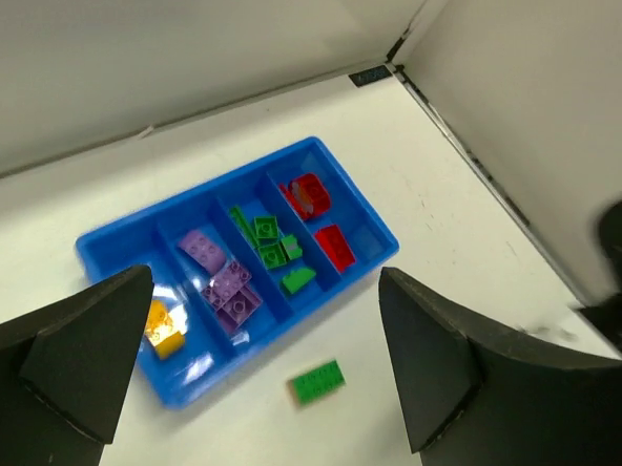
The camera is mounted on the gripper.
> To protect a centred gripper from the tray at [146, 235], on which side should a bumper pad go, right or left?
left
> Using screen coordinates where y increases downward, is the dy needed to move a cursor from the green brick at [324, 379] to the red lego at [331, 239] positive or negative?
negative
